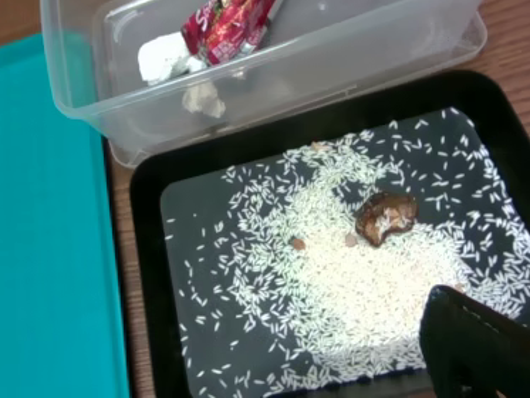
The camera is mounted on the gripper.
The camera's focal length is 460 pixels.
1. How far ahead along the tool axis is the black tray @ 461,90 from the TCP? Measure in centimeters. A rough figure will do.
The remaining forward travel before the fingers are even with the black tray @ 461,90 is 25 cm.
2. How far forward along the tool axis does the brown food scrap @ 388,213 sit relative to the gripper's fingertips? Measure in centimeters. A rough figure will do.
The fingertips would draw even with the brown food scrap @ 388,213 after a forward move of 19 cm.
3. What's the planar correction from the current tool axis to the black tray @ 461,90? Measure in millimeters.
The in-plane displacement from the gripper axis to the black tray @ 461,90 amounts to 189 mm to the right and 34 mm down.
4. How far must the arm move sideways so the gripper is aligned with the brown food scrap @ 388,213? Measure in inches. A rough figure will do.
Measured left/right from the fingertips, the brown food scrap @ 388,213 sits 5 in to the right.
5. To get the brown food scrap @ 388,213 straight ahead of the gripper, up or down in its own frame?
To aim directly at the brown food scrap @ 388,213, the end effector must shift, in its own frame, down.
